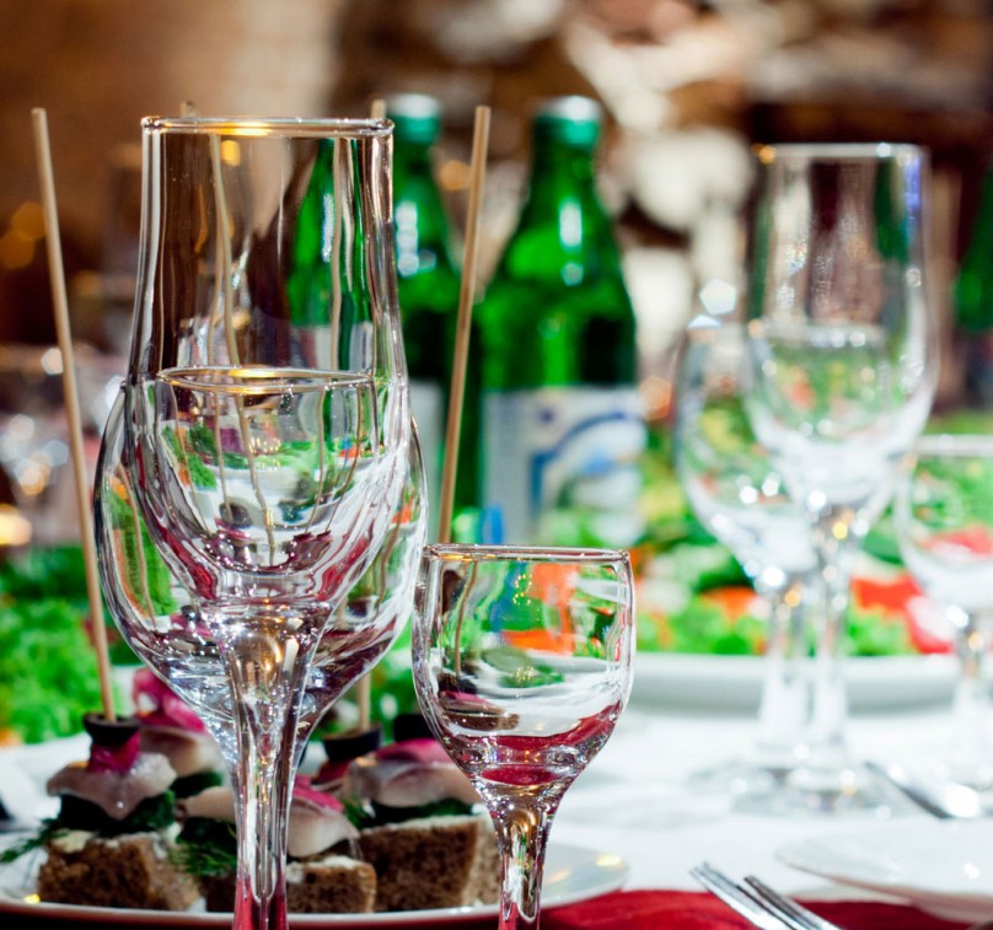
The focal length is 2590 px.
How broad is the wooden skewer located at <75, 412>?
Answer:
0.3 centimeters.
Give me the width of the stemware located at <841, 375>, please.
A. 16.3 centimeters B. 5.4 centimeters C. 9.4 centimeters
Answer:
B
Can you estimate how wide the green glass bottle located at <562, 355> actually is?
A. 6.9 centimeters B. 3.4 centimeters
Answer:
A
What's the span of the stemware located at <841, 375> along its longest direction?
A. 20.2 centimeters B. 38.0 centimeters
Answer:
A
